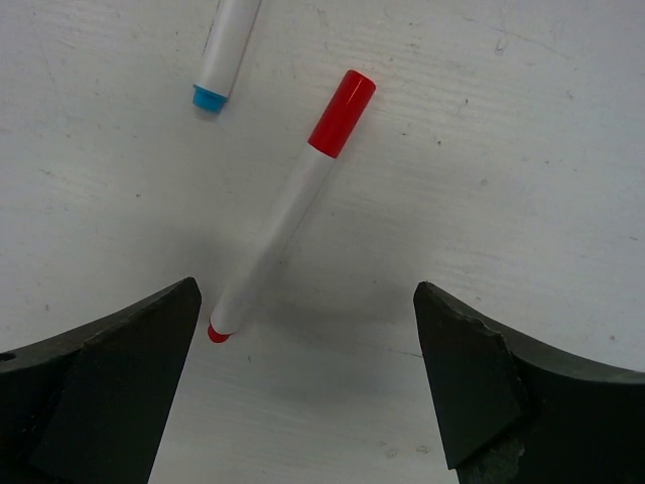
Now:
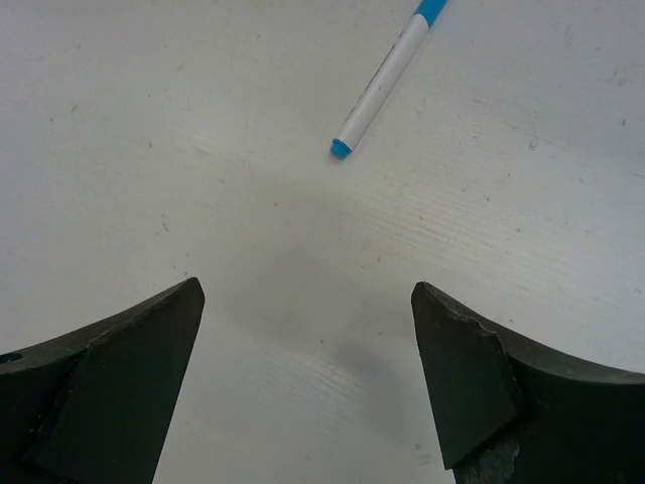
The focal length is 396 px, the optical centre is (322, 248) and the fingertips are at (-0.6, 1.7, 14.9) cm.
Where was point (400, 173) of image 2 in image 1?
[308, 121]
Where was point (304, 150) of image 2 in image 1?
[155, 105]
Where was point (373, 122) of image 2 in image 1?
[252, 39]
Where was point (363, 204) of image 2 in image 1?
[263, 177]
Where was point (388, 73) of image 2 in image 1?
out of view
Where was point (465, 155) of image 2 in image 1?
[400, 78]
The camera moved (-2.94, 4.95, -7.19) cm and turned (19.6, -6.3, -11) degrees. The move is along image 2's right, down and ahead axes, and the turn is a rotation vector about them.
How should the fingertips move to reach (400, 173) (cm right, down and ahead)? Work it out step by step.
Match in image 1: (308, 121)
Lens distortion: small
With the camera's turn undone = (308, 121) rotated by (-19.6, 6.3, 11) degrees = (362, 263)
Parallax in y = 263 - 173 = 90 px
Pixels from centre = 263 - 248 = 15 px
Depth = (focal length * move down - pixels from centre * move ahead) / parallax = (396 * 4.95 - 15 * (-7.19)) / 90 = (1960.2 - (-107.85)) / 90 = 2068.05 / 90 = 23.0 cm
Right of the camera = (x - centre x) * depth / focal length = (400 - 322) * 23.0 / 396 = 4.5 cm
Down from the camera = (y - centre y) * depth / focal length = (173 - 248) * 23.0 / 396 = -4.4 cm
Offset = (right, down, depth) - fingertips = (4.5, -4.4, 23.0) - (-0.6, 1.7, 14.9) = (5.1, -6.1, 8.1) cm
Between the fingers? no
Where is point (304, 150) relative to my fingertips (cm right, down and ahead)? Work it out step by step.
Match in image 1: (155, 105)
Lens distortion: small
With the camera's turn undone = (155, 105) rotated by (-19.6, 6.3, 11) degrees = (228, 226)
Parallax in x = 228 - 304 = -76 px
Pixels from centre = 228 - 322 = -94 px
Depth = (focal length * move right - pixels from centre * move ahead) / parallax = (396 * (-2.94) - (-94) * (-7.19)) / (-76) = (-1164.24 - 675.86) / (-76) = -1840.1 / (-76) = 24.2 cm
Right of the camera = (x - centre x) * depth / focal length = (304 - 322) * 24.2 / 396 = -1.1 cm
Down from the camera = (y - centre y) * depth / focal length = (150 - 248) * 24.2 / 396 = -6.0 cm
Offset = (right, down, depth) - fingertips = (-1.1, -6.0, 24.2) - (-0.6, 1.7, 14.9) = (-0.5, -7.7, 9.3) cm
Between the fingers? no
